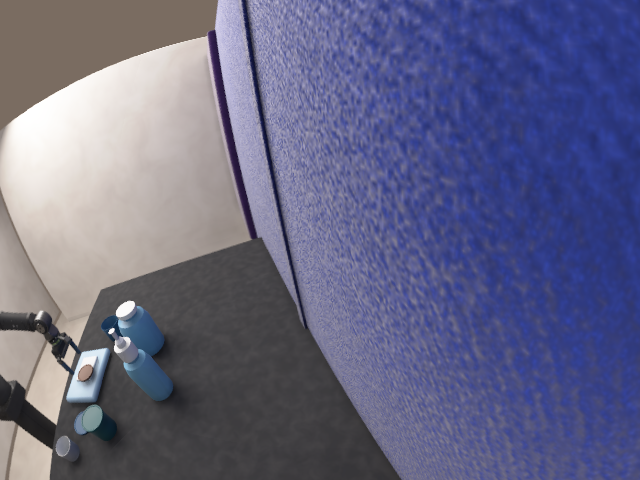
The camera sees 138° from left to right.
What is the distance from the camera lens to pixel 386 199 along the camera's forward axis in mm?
243

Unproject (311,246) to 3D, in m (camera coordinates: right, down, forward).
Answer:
(-0.018, 0.014, 0.560)

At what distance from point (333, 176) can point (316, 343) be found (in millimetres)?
729

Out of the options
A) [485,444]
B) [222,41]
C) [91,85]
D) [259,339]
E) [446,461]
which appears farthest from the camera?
[91,85]

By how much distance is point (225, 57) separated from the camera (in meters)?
1.08

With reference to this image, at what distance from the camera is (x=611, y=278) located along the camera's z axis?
68mm

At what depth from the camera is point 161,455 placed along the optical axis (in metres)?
0.52

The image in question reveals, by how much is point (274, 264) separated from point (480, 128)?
133.0 centimetres

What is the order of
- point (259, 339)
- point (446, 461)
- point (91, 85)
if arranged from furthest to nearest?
1. point (91, 85)
2. point (259, 339)
3. point (446, 461)

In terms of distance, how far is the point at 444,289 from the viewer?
0.652 feet

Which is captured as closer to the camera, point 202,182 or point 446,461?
point 446,461

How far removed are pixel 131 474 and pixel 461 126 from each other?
1.08m

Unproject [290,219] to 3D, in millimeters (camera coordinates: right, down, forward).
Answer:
(-76, -53, 678)

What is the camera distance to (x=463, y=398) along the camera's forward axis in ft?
0.65

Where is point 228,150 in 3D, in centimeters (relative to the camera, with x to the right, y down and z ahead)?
(-63.7, -62.3, 170.1)

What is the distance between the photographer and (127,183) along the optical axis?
2005mm

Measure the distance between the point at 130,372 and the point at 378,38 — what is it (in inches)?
38.59

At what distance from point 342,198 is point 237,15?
0.75m

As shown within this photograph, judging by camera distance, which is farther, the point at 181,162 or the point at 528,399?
the point at 181,162

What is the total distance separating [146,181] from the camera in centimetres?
208.3

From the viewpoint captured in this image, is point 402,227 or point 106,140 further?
point 106,140

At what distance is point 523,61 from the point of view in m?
0.08

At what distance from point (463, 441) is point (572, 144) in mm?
300
